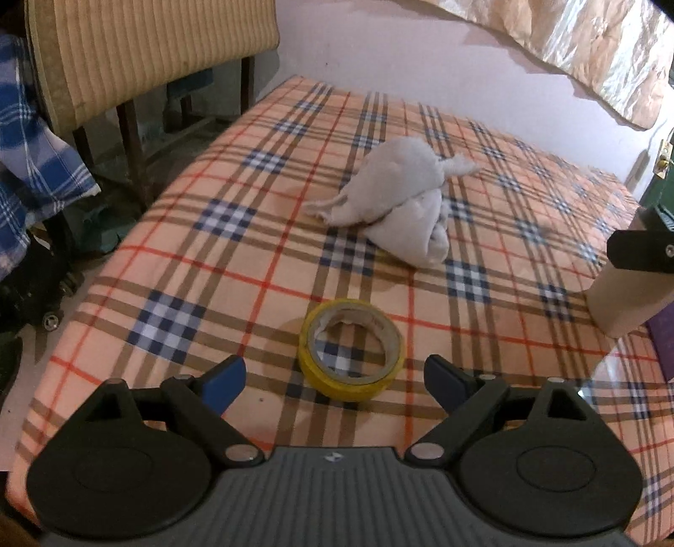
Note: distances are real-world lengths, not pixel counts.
**Question:** distance the point at (327, 393) and the point at (227, 394)
Tell me briefly.
**Answer:** About 60 mm apart.

**Question:** Give me the range from the camera to the point at (258, 234). Tell me briefly.
**Answer:** Looks like 230 mm.

**Question:** between the point at (456, 383) and the point at (327, 393) which is further from camera
Tell me briefly.
**Answer:** It's the point at (327, 393).

**Question:** What depth does the camera see the point at (227, 394) at? Tell me briefly.
**Answer:** 114 mm from the camera.

**Question:** Can you tell how far the point at (186, 157) is from the camera? Tell me briefly.
**Answer:** Looks like 1044 mm.

**Question:** Tell me how far into the scene the point at (88, 390) sits, measured from the camera. Tell me briefly.
**Answer:** 130 mm, roughly.

